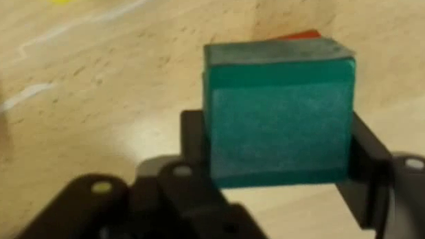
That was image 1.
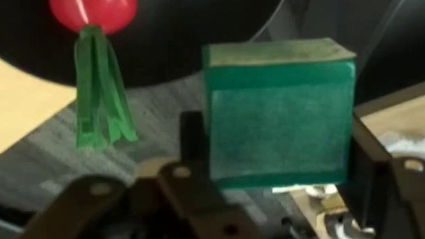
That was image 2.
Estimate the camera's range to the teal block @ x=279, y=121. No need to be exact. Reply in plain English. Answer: Roughly 15cm.
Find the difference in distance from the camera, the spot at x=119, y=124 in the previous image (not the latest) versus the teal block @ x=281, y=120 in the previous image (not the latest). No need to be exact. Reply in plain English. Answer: That's about 11cm.
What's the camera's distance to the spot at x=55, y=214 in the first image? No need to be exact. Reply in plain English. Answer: Depth: 10cm.
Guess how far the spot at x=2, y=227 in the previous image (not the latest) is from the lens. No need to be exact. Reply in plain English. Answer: 29cm, roughly.
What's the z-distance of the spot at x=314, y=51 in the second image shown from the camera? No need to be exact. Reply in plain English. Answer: 16cm, roughly.
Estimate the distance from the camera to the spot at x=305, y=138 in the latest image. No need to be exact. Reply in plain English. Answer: Looks like 15cm.
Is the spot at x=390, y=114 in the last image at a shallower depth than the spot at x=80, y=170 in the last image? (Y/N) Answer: Y.
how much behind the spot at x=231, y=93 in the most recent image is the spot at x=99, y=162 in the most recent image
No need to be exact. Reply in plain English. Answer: I'd say 188cm.
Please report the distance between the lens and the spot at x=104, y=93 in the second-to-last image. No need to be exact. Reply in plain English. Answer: 25cm from the camera.
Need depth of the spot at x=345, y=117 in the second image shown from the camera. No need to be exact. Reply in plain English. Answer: Roughly 15cm from the viewpoint.
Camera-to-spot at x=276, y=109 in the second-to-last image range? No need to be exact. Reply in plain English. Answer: It's 15cm away.
